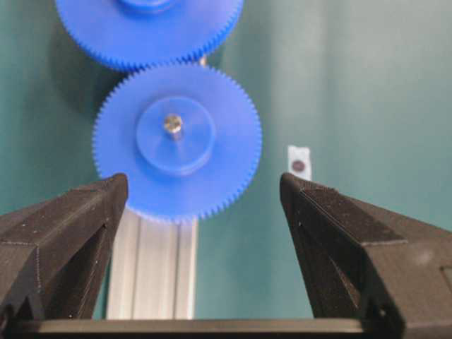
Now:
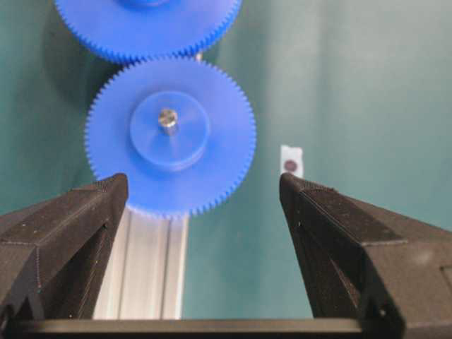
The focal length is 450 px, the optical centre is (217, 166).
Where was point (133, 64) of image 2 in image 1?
[138, 72]
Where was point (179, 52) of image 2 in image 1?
[182, 58]
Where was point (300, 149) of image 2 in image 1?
[307, 149]
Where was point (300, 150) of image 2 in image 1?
[307, 150]
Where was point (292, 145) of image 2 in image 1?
[299, 146]
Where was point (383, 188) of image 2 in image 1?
[392, 185]
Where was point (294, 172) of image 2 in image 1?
[299, 172]
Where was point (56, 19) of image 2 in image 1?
[61, 31]
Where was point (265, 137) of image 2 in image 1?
[272, 138]
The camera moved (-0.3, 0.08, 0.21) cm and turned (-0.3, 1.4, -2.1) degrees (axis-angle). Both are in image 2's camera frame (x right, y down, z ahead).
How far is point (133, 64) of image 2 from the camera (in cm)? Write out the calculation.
Match in image 1: (138, 72)
Lens distortion: small
With the camera's turn undone = (138, 72) rotated by (0.3, -1.4, 2.1) degrees = (130, 66)
Parallax in x = 130 − 133 = -3 px, too small to triangulate
Depth by eye ≈ 34.4 cm
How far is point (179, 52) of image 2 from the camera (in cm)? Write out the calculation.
Match in image 1: (182, 58)
Lens distortion: small
With the camera's turn undone = (182, 58) rotated by (0.3, -1.4, 2.1) degrees = (175, 54)
Parallax in x = 175 − 179 = -4 px, too small to triangulate
Depth by eye ≈ 33.8 cm
